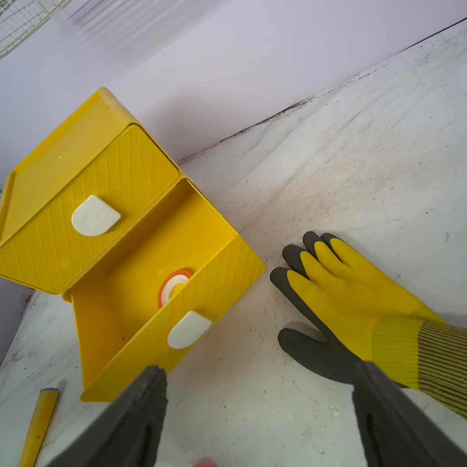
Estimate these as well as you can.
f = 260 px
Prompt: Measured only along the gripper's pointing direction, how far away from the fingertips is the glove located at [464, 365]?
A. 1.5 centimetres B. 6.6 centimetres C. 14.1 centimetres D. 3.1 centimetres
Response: B

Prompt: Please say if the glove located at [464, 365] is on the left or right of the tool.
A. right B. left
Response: A

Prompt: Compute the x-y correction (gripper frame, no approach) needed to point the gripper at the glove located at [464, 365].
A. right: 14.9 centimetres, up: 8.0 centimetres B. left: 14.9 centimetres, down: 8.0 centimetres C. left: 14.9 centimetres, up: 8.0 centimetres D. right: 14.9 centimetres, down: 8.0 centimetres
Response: D

